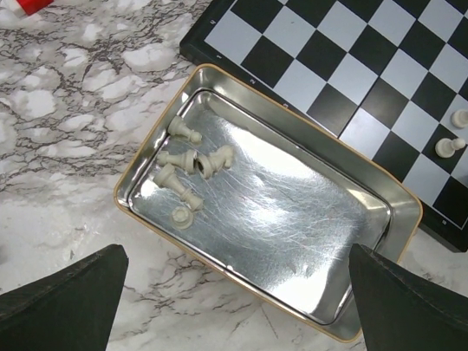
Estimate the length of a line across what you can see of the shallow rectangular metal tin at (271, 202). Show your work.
Actual size ≈ 12.8 cm
Opposite edges: (228, 275), (317, 127)
Size in the image = √((317 − 228)² + (275 − 127)²) = 173 px
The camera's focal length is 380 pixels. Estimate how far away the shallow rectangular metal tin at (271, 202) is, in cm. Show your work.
Distance = focal length × actual size / size in the image = 380 × 12.8 / 173 = 28.1 cm
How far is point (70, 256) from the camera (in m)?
0.276
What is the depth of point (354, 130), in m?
0.299
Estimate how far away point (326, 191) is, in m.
0.305
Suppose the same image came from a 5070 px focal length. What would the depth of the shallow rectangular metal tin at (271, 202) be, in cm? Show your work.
Distance = focal length × actual size / size in the image = 5070 × 12.8 / 173 = 375.1 cm
